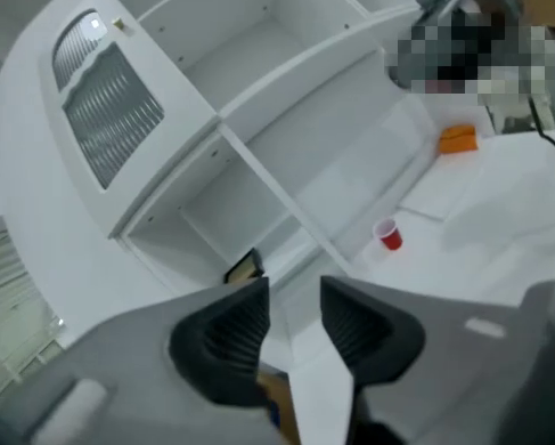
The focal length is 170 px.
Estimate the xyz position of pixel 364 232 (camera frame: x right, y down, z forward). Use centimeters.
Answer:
(29.7, 4.0, 55.7)

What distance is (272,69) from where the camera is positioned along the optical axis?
1.326ft

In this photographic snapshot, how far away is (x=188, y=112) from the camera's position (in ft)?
0.691

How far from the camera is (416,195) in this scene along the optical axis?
1.612ft

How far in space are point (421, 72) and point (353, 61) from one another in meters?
0.569

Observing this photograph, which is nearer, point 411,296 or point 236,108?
point 411,296

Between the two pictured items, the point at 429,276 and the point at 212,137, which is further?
the point at 429,276

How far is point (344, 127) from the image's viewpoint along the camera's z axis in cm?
47.9

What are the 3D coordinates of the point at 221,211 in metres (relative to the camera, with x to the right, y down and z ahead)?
(-0.165, -0.030, 0.498)

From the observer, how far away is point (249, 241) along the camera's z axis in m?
0.529

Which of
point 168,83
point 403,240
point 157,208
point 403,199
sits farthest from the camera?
point 403,199

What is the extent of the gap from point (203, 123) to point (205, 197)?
29.4 centimetres

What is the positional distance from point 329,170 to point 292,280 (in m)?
0.392

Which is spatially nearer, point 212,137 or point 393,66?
point 393,66

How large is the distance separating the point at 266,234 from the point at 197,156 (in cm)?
32.6

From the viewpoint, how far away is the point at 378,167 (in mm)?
523

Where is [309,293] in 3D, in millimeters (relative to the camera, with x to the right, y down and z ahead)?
(106, 244, 569)

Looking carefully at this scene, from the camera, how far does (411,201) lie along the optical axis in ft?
1.622

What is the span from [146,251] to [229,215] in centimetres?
25.2

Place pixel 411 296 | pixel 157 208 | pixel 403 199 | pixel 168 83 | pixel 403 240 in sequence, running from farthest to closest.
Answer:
pixel 403 199 → pixel 403 240 → pixel 157 208 → pixel 168 83 → pixel 411 296

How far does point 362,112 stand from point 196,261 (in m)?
0.682

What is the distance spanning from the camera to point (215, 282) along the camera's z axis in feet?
1.375

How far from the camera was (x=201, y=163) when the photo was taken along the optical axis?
283 mm
